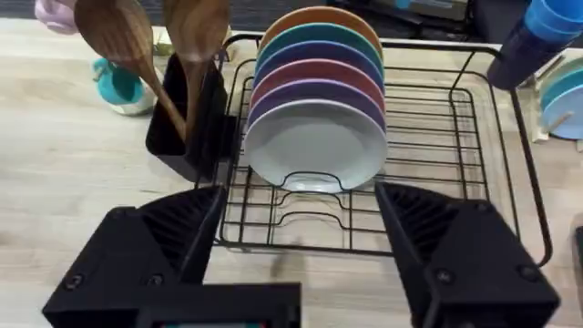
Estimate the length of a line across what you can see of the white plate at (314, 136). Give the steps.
True size ≈ 17.3 cm
Edges: (244, 142), (386, 149)
Size in the image = √((386 - 244)² + (149 - 142)²) = 142 px
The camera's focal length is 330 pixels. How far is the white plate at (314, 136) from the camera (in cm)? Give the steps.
Depth = focal length × true size / size in the image = 330 × 17.3 / 142 = 40.2 cm
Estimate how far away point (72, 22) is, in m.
0.41
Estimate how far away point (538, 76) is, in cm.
54.9
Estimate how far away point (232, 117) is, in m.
0.50
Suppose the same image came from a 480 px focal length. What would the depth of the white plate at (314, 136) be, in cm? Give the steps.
Depth = focal length × true size / size in the image = 480 × 17.3 / 142 = 58.5 cm
